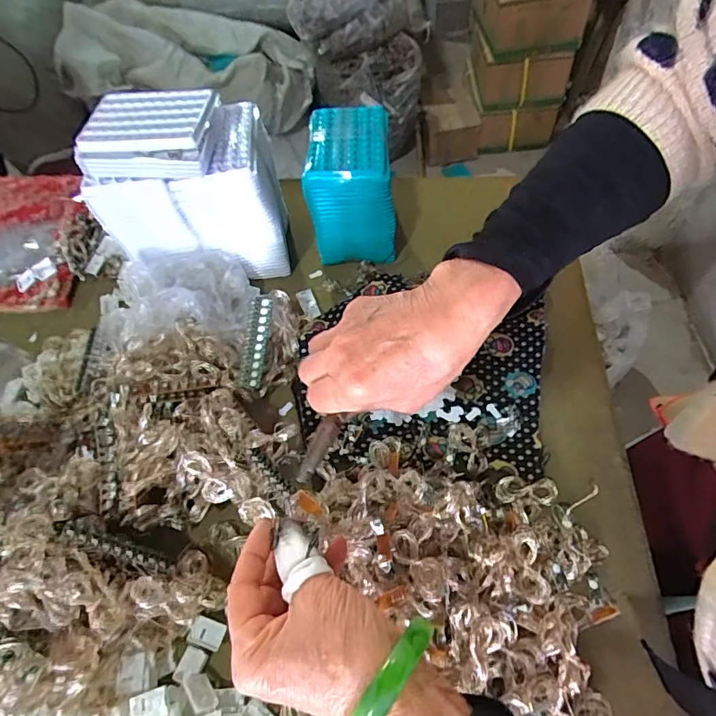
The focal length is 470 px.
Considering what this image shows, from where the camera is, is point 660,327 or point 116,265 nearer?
point 116,265

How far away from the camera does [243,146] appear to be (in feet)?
1.643

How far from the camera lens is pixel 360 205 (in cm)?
53.2

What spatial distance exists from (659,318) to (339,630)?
5.031ft

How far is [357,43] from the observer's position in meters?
1.535

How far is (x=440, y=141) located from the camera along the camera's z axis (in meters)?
1.815

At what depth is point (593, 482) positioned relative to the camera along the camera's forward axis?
0.445m

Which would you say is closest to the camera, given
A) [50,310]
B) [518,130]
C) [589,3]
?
[50,310]

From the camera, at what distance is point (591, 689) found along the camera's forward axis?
0.357 m

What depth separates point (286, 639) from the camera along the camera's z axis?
0.231 meters

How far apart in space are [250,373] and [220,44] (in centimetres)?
163.5

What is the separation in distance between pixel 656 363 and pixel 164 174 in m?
1.428

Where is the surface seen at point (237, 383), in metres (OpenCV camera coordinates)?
(-0.125, 0.026, 0.486)

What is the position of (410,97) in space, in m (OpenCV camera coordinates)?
(0.178, -0.879, 1.590)

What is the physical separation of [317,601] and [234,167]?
0.419m

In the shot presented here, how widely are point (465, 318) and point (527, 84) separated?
5.926 ft

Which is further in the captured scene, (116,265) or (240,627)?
(116,265)

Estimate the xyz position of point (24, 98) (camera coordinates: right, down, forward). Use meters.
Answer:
(-0.922, -0.717, 1.301)

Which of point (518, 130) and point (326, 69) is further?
point (518, 130)

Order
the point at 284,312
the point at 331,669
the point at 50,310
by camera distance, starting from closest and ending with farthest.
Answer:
the point at 331,669, the point at 284,312, the point at 50,310

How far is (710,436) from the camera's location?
327 mm

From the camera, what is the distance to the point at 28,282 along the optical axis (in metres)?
0.612

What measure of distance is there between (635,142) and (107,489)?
480mm
